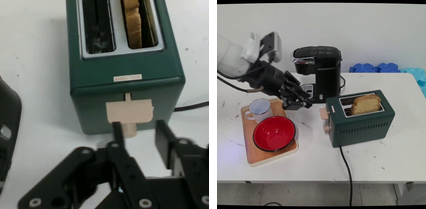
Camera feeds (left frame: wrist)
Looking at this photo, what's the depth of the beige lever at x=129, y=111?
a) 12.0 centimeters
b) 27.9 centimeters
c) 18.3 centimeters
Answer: b
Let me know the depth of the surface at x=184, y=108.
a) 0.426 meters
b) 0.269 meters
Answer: a
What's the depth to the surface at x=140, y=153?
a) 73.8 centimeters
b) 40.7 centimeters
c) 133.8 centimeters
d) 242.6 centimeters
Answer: b
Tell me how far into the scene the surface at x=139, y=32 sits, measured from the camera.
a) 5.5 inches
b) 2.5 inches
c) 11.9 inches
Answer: c
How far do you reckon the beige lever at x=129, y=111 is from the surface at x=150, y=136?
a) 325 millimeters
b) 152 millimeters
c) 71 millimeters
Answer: b
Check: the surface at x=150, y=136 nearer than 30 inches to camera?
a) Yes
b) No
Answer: a
